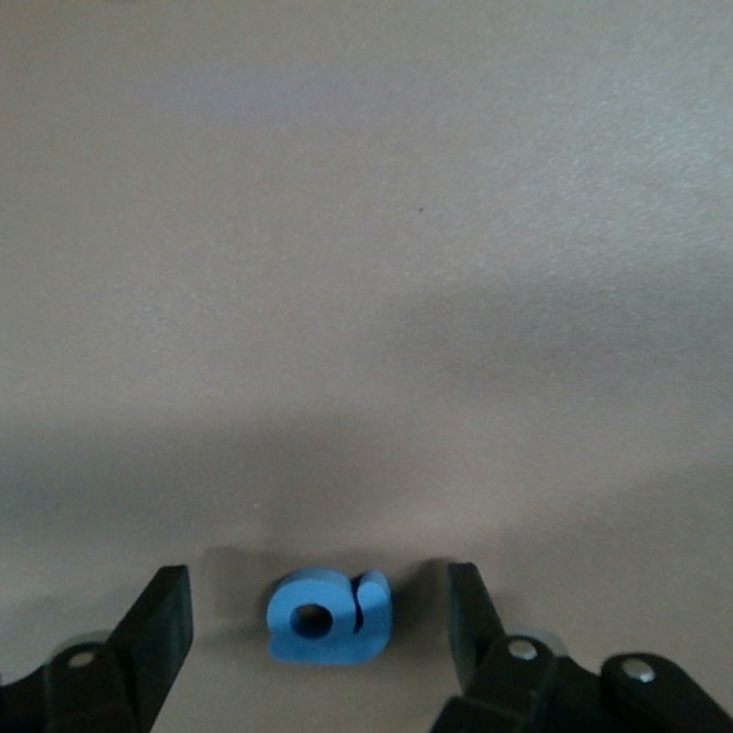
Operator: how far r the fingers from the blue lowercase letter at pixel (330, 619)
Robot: 1.0 cm
